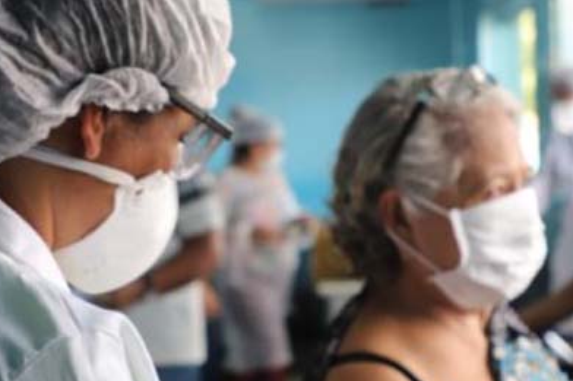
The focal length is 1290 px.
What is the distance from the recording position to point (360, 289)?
5.01 feet

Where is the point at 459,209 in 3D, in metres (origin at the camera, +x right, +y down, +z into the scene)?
(0.19, 0.02, 1.43)

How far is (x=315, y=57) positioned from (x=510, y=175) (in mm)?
7693

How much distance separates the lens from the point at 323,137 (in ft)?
29.9

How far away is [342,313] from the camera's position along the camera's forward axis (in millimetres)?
1475

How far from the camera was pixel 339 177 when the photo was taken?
4.91ft

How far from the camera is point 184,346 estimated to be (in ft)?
12.1

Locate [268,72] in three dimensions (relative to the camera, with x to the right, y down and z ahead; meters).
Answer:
(-0.13, -0.83, 9.09)

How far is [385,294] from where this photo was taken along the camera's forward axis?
4.77 ft

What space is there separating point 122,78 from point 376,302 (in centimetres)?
57

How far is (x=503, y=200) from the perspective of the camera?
1458 mm

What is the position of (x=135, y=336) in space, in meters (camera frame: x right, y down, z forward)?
(-0.10, 0.10, 0.85)

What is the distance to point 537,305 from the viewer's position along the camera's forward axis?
336 cm

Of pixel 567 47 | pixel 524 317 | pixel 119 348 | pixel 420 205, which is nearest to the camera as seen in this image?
pixel 119 348

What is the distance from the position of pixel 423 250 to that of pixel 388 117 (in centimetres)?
15

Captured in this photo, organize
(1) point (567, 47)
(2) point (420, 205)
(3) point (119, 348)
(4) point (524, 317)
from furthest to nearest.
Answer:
(1) point (567, 47) > (4) point (524, 317) > (2) point (420, 205) > (3) point (119, 348)

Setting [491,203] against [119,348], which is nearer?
[119,348]

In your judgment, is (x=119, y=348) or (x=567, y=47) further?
(x=567, y=47)

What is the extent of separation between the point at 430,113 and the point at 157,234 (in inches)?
15.4

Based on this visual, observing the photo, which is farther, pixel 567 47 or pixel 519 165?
pixel 567 47

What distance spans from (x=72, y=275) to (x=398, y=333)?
410 mm

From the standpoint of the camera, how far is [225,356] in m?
5.72

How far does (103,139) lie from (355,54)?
8.20 meters
